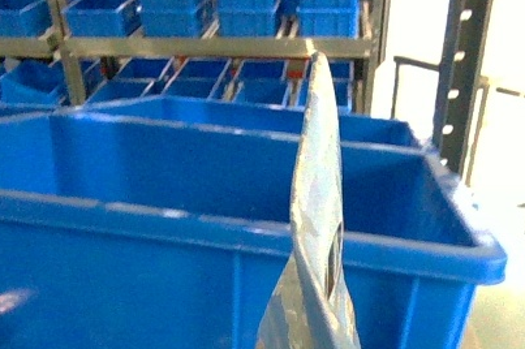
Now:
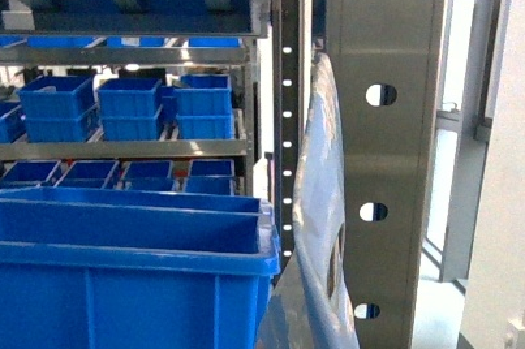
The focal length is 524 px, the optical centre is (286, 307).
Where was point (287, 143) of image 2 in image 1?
[460, 55]
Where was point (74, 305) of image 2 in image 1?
[214, 296]
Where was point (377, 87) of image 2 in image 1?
out of view
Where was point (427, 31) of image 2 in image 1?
out of view
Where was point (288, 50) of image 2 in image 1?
out of view
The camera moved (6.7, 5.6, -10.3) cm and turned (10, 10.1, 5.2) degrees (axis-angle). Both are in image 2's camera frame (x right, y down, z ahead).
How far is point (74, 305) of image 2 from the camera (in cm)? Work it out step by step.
In image 1: (214, 296)
Lens distortion: small
Without the rotation = (214, 296) rotated by (-10, -10.1, -5.2) degrees = (118, 401)
Disparity in y = 401 - 305 = 96 px
Pixels from centre = 401 - 307 = 94 px
Depth = (focal length · move down - pixels from centre · move ahead) / disparity = (524 · 5.6 - 94 · (-10.3)) / 96 = (2934.4 - (-968.2)) / 96 = 3902.6 / 96 = 40.7 cm
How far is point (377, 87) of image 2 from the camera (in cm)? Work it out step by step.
In image 1: out of view, so can't triangulate
Estimated depth ≈ 23.2 cm
